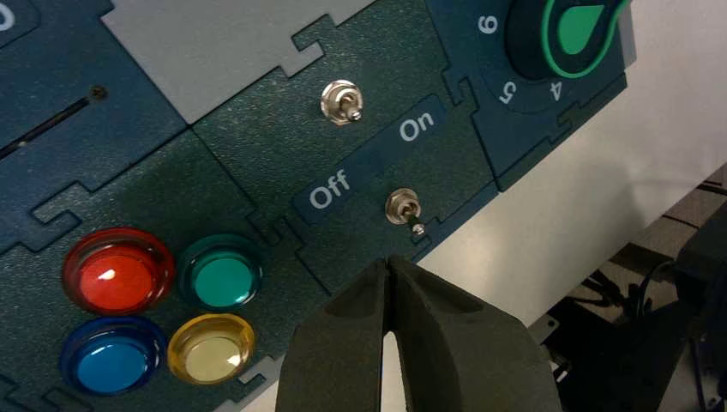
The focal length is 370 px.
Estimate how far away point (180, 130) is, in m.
0.123
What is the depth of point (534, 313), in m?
0.386
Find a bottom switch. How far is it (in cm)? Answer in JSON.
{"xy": [403, 209], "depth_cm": 16.4}
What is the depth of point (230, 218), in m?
0.139
